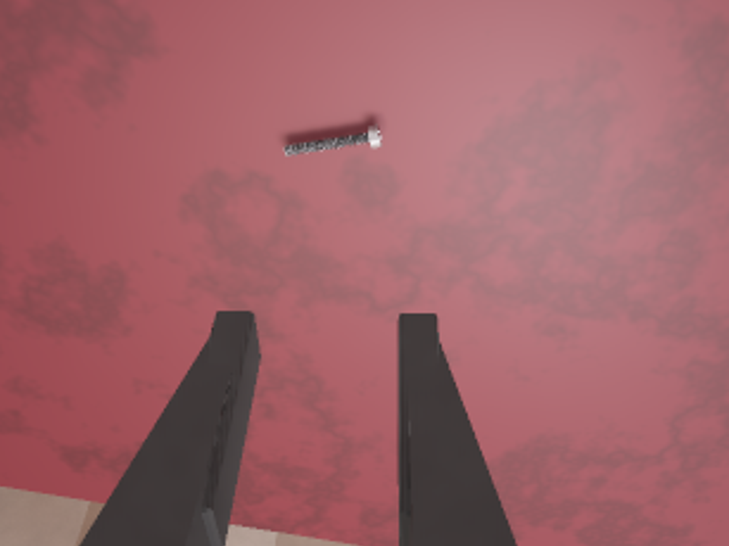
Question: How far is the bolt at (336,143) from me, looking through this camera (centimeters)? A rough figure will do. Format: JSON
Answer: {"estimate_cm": 23}

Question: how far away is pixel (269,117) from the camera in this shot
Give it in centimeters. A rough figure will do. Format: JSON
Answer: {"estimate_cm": 23}

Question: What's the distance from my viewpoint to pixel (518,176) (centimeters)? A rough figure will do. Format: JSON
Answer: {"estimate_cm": 25}

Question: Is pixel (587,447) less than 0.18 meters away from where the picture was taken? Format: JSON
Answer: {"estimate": false}

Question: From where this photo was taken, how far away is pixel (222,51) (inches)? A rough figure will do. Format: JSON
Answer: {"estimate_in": 9}

